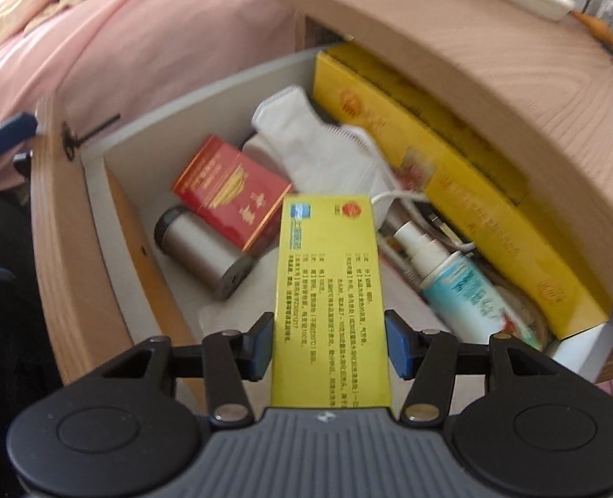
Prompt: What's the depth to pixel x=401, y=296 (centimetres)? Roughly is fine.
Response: approximately 20 centimetres

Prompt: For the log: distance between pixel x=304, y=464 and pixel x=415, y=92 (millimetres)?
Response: approximately 231 millimetres

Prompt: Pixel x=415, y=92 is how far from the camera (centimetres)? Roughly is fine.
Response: approximately 21 centimetres

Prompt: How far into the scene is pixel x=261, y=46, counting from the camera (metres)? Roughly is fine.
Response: approximately 0.33 metres

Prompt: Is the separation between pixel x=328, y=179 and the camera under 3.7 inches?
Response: no

